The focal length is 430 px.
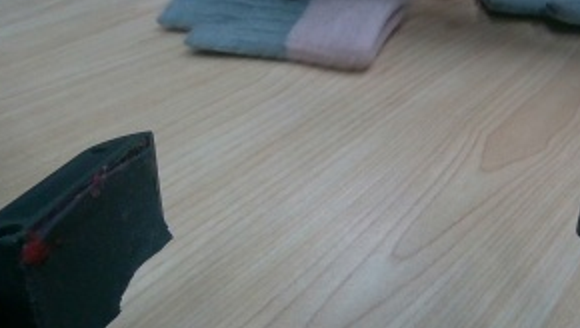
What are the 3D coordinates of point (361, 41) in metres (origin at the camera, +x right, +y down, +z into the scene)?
(0.040, -0.069, 0.237)

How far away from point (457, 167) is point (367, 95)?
65mm

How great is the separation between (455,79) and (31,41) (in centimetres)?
27.9

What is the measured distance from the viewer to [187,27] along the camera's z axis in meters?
0.292

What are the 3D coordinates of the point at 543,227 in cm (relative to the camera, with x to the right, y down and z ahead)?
(9.2, 2.3, 15.1)

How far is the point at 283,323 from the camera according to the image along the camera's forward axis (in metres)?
0.136

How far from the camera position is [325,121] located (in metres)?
0.209

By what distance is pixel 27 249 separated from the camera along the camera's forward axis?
0.199 feet

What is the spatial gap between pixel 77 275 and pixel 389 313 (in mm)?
95

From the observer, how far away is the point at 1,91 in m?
0.256

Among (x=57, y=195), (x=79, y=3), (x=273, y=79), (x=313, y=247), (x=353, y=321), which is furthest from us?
(x=79, y=3)

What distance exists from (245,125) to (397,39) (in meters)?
0.120

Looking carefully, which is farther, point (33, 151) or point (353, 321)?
point (33, 151)

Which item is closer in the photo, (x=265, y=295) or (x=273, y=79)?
(x=265, y=295)

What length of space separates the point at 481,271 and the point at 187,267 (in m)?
0.100

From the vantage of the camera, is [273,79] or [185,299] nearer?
[185,299]

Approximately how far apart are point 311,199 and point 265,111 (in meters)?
0.065

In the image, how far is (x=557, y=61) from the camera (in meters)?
0.232

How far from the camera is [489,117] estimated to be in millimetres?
200

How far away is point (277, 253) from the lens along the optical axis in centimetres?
15.6

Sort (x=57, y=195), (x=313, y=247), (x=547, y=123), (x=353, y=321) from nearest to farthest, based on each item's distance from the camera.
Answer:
(x=57, y=195) < (x=353, y=321) < (x=313, y=247) < (x=547, y=123)

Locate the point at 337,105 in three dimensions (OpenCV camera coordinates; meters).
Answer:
(0.024, -0.030, 0.217)

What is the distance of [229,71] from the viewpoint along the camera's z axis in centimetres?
25.2
